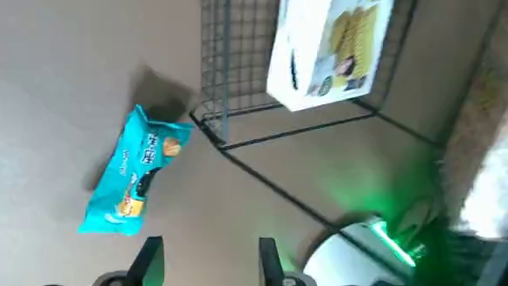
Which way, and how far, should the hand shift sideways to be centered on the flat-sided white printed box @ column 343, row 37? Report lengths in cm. Right by 10cm.
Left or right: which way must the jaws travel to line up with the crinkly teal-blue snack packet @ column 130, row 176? Left.
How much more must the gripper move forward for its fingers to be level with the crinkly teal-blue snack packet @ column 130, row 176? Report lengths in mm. 108mm.
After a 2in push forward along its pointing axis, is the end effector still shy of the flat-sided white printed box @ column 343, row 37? Yes.
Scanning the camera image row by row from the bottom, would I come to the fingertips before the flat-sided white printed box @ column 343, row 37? Yes.
